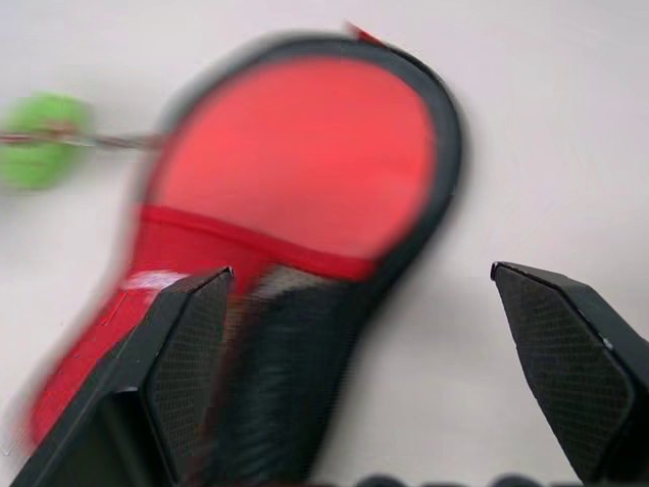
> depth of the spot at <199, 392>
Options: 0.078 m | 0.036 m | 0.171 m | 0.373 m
0.078 m
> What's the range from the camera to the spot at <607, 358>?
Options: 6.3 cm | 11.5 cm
6.3 cm
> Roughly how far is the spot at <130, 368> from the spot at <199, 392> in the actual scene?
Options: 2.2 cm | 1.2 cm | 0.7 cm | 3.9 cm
2.2 cm
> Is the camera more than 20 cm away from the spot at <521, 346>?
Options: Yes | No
No
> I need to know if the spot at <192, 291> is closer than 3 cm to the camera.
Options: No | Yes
No
